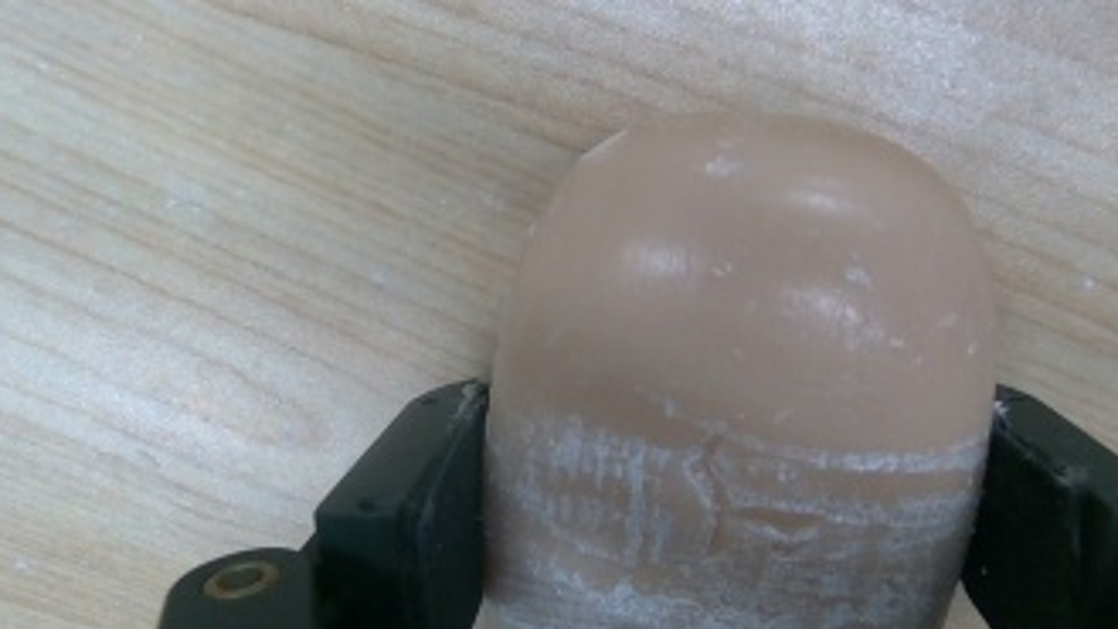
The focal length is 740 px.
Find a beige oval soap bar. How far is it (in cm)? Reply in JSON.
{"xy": [742, 382], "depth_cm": 7.0}
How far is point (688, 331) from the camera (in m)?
0.07
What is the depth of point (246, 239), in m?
0.09
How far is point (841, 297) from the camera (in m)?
0.07
